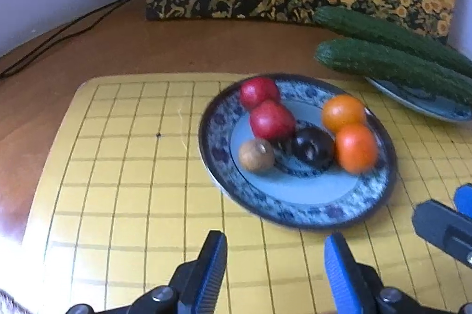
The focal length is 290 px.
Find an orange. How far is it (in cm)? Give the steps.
Pixel: (357, 151)
Edge pixels: (354, 123), (359, 174)
Apparent size = √((359 − 354)² + (174 − 123)²) = 51 px
Real size ≈ 3.5 cm
Depth = focal length × real size ÷ apparent size = 290 × 3.5 ÷ 51 = 19.9 cm
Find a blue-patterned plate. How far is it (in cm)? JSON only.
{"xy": [294, 195], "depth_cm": 18.7}
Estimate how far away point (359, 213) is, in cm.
17.7
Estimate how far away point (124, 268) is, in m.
0.141
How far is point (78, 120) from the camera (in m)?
0.198
